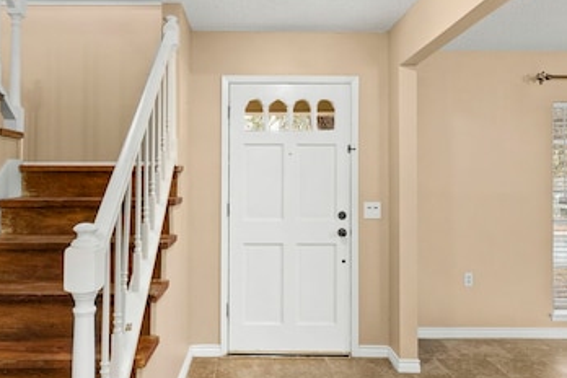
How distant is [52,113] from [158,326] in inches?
82.9

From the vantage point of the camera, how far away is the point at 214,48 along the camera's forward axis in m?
3.54

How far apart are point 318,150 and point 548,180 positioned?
2122mm

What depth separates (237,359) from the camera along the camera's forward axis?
11.5 feet

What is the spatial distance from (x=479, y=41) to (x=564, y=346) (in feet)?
8.69

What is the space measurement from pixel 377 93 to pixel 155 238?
222 centimetres

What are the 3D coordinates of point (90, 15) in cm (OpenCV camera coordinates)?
(-153, -137, 343)

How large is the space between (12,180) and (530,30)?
3805 mm

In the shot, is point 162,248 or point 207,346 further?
point 207,346

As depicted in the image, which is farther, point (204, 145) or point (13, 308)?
point (204, 145)

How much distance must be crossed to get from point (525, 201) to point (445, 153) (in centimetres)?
80

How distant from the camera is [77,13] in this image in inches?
135

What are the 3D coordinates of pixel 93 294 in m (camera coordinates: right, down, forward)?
(-0.56, 0.31, 1.30)

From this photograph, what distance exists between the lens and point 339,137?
3.64 meters

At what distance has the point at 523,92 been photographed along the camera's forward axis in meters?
4.16

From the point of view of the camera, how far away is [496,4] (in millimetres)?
2282

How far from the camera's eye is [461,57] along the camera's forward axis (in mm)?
4128

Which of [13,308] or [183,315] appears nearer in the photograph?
[13,308]

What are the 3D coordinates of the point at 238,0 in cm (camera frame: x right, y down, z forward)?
(-30, -123, 291)

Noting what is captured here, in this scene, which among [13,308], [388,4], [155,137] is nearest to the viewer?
[13,308]

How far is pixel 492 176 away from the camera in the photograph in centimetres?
417

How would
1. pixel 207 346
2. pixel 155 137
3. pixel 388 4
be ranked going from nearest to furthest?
pixel 155 137 → pixel 388 4 → pixel 207 346

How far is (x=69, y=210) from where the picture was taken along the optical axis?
242 centimetres
